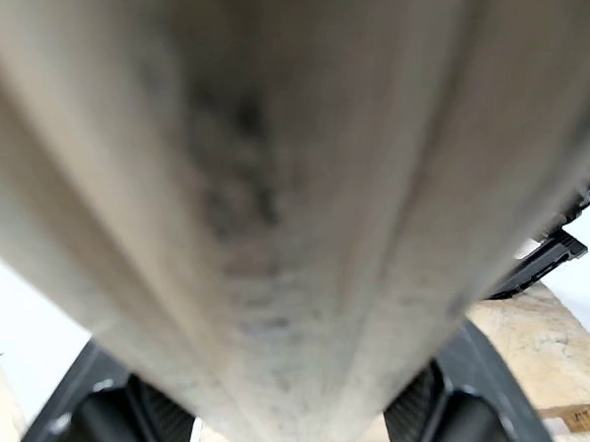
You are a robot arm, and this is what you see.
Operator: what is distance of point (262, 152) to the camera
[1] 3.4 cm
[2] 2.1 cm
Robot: [1] 3.4 cm
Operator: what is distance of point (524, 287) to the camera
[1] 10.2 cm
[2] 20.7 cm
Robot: [2] 20.7 cm
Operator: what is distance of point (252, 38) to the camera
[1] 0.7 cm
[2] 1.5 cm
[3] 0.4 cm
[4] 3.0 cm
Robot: [4] 3.0 cm
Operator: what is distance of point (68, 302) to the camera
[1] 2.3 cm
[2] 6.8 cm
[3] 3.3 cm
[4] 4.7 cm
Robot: [4] 4.7 cm
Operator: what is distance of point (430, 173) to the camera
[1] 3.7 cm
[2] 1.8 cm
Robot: [1] 3.7 cm
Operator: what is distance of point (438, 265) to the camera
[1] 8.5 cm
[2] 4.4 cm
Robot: [2] 4.4 cm
